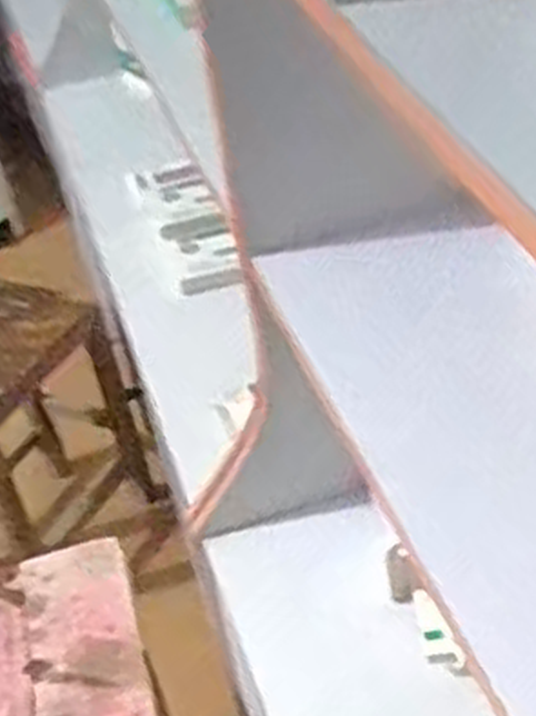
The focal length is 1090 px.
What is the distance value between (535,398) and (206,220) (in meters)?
0.613

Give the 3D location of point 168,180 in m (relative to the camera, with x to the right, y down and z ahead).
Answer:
(-0.125, -0.221, 1.436)

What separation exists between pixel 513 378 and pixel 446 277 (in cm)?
11.6

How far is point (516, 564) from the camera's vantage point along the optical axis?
1.020 m

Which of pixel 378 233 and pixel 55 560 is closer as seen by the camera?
pixel 378 233

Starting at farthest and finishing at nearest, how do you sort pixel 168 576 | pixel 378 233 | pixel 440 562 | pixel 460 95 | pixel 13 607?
pixel 168 576, pixel 13 607, pixel 440 562, pixel 378 233, pixel 460 95

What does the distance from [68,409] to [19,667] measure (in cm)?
67.8

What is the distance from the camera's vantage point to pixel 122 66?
1637 mm

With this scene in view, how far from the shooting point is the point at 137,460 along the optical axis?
72.13 inches

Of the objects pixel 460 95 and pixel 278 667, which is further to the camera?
pixel 278 667

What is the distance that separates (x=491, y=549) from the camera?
1.025m

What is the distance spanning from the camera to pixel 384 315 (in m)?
0.967

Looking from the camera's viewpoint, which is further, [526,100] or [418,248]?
[418,248]

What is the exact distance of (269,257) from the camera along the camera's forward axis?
922mm

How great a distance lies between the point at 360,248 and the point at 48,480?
1.082m

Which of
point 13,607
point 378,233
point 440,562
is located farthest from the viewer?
point 13,607

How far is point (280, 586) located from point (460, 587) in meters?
0.178

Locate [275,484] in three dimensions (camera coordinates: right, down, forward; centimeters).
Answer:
(0.7, 12.3, 104.6)

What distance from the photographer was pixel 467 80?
558 millimetres

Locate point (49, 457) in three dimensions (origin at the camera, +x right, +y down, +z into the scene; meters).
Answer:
(-0.365, 0.170, 1.854)

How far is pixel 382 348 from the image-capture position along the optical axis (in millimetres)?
982

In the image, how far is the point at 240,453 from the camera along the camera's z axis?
1.036 meters

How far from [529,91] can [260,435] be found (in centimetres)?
51.7
